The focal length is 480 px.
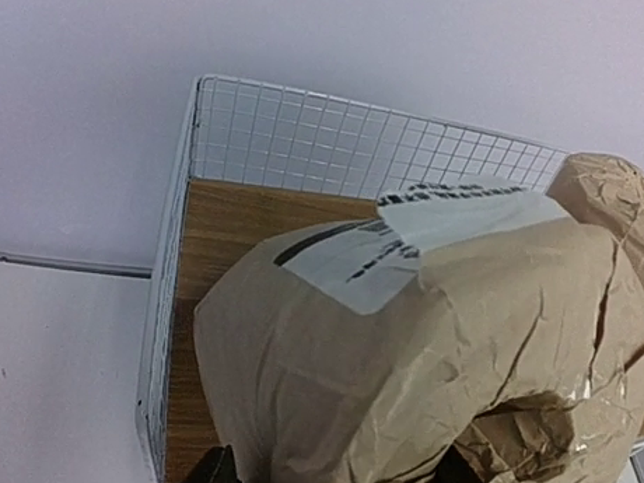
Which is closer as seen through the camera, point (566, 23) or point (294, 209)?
point (294, 209)

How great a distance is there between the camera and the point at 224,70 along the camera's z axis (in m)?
0.529

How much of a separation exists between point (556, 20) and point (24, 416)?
857 mm

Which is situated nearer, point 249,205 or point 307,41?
point 249,205

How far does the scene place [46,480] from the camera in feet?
1.534

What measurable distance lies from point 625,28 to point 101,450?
0.892 metres

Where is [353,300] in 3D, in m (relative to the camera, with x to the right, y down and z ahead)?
(0.006, 0.012, 0.093)

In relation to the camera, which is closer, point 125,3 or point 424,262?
point 424,262

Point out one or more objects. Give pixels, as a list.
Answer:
- top board (213, 261)

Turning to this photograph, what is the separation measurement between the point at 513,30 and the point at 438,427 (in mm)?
580

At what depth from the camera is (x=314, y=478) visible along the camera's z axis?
2.91 inches

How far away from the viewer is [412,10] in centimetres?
49.6

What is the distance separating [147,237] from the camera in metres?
0.703

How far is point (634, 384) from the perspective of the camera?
0.285ft

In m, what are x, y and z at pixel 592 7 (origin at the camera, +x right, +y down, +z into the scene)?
(0.352, -0.302, 0.499)

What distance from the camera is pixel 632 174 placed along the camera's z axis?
179 millimetres

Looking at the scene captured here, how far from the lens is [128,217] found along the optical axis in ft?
2.199

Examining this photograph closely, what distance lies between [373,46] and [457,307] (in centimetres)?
51.5
